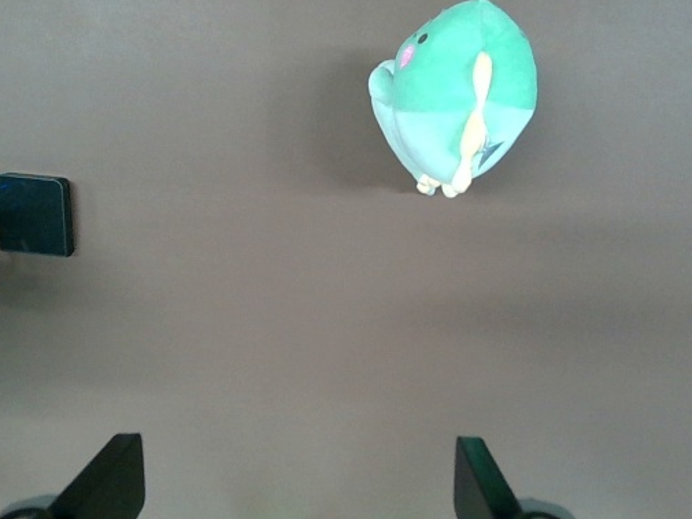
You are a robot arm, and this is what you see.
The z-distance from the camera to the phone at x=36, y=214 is 21.5 inches.
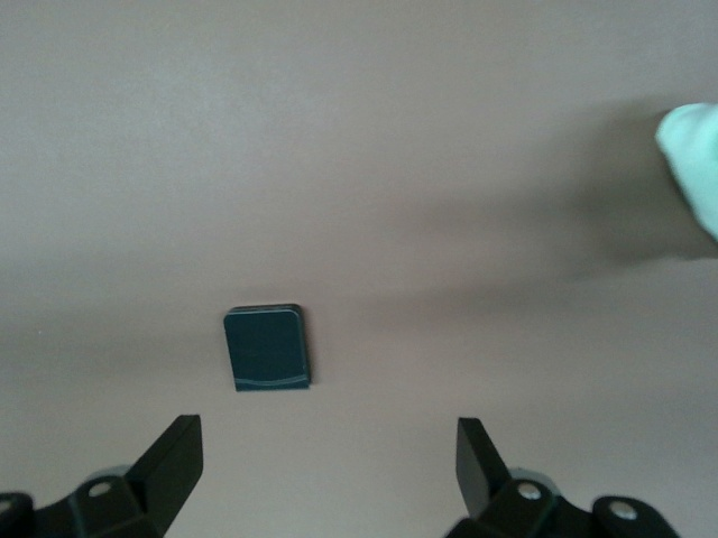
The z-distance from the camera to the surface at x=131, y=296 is 16.3 inches.
